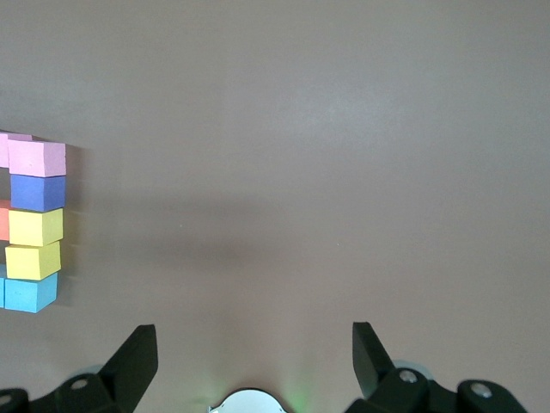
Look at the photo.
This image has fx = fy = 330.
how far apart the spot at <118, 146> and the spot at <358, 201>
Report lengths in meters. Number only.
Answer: 0.472
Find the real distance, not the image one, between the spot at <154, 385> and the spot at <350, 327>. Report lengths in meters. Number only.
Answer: 0.444
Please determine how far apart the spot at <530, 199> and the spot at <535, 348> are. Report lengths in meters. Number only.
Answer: 0.319
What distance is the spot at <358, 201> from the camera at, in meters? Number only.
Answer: 0.642
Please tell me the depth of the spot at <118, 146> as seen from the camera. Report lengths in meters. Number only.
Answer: 0.629
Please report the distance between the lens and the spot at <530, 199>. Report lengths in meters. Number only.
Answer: 0.635
